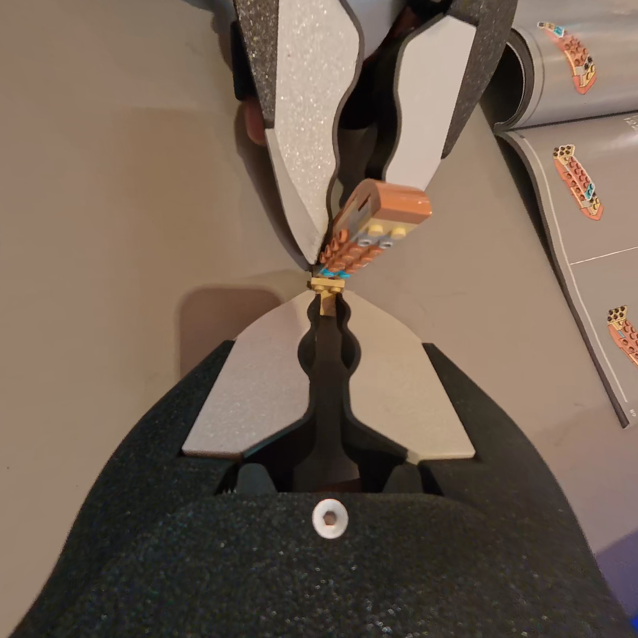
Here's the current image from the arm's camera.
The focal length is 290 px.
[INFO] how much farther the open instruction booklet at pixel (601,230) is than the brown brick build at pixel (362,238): 0.079 metres
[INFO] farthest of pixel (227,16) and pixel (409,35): pixel (227,16)
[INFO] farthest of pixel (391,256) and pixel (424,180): pixel (391,256)
